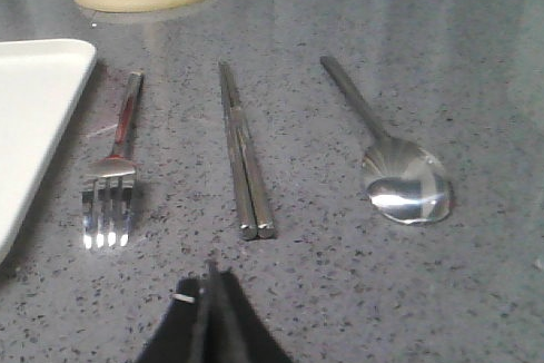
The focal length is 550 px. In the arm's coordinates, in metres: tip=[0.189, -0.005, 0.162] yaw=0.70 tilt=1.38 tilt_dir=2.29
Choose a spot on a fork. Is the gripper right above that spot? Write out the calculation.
Fork: at (112, 178)
Spot straight below the gripper: below the image
Gap right in the image ≈ -0.048 m
Gap up in the image ≈ 0.128 m
Image right, in the arm's axes = (cos(yaw), sin(yaw)) = (cos(0.70), sin(0.70)) = (0.765, 0.644)
Image up, in the arm's axes = (-sin(yaw), cos(yaw)) = (-0.644, 0.765)
Move = gap right × image right + gap up × image up = -0.048 × (0.765, 0.644) + 0.128 × (-0.644, 0.765) = (-0.119, 0.067) m
Goal = tip + move = (0.189, -0.005) + (-0.119, 0.067) = (0.070, 0.062) m
Distance to move = √((-0.119)² + 0.067²) = 0.137 m
Lined up (within 0.02 m)? 0.137 ≥ 0.02, so no
